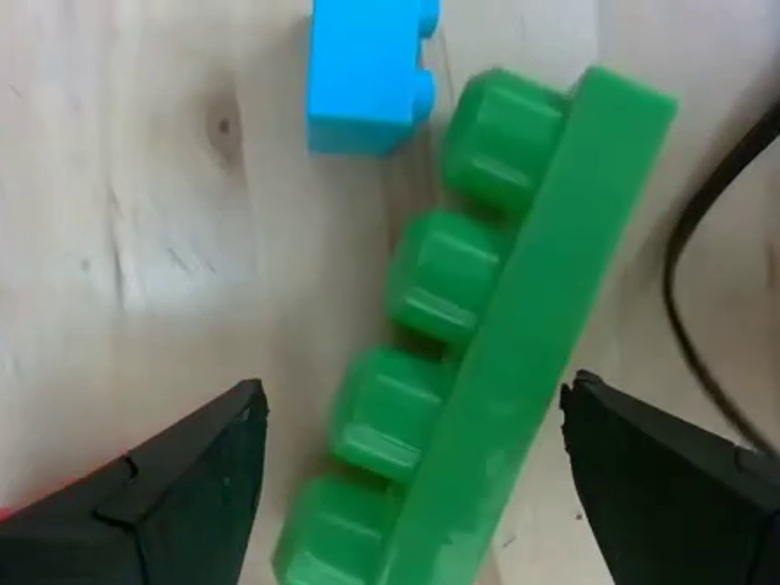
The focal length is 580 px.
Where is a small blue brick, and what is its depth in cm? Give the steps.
Location: (366, 79)
Endpoints: (309, 74), (433, 79)
Apparent size = √((433 − 309)² + (79 − 74)²) = 124 px
Real size ≈ 2.2 cm
Distance from the camera = focal length × real size / apparent size = 580 × 2.2 / 124 = 10.3 cm
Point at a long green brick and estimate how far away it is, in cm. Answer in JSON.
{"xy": [480, 334], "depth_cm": 10.7}
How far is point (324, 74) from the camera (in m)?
0.100
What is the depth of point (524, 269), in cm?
10.7
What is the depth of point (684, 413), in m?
0.150
